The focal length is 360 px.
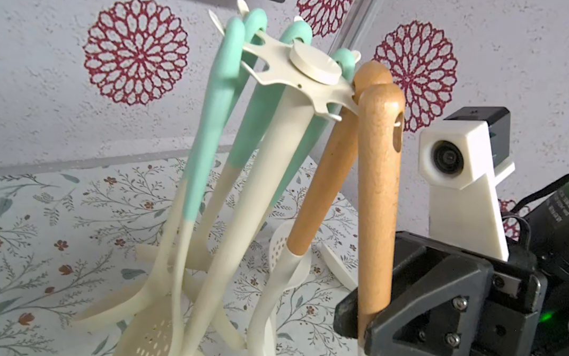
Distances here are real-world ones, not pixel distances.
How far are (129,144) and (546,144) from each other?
2.457ft

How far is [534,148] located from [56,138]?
0.813m

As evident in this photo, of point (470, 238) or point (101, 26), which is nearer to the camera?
point (470, 238)

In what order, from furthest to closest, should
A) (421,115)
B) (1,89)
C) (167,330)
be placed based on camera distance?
(421,115), (1,89), (167,330)

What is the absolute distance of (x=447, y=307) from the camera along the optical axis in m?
0.187

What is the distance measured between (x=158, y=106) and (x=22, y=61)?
206mm

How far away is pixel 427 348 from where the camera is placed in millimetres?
187

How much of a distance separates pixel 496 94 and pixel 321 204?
0.605m

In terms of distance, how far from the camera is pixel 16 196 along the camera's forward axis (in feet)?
1.736

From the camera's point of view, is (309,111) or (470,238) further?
(470,238)

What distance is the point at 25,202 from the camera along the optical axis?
52.7 cm

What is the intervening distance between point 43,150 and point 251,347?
50.3 cm

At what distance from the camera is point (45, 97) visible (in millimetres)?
559

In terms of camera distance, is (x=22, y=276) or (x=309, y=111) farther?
(x=22, y=276)

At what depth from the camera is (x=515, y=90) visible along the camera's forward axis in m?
0.642

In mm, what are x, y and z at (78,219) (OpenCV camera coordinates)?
(-303, 61, 538)

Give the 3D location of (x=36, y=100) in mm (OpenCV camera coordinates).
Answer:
(-360, -101, 555)

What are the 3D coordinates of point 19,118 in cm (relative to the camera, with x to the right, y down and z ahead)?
(-38.6, -7.7, 55.5)

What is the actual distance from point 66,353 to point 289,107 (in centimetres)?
40.2

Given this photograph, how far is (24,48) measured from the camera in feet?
1.658

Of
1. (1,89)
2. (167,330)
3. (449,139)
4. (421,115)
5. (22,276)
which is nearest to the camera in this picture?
(449,139)

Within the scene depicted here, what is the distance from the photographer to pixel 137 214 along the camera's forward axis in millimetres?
585

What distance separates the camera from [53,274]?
0.466m
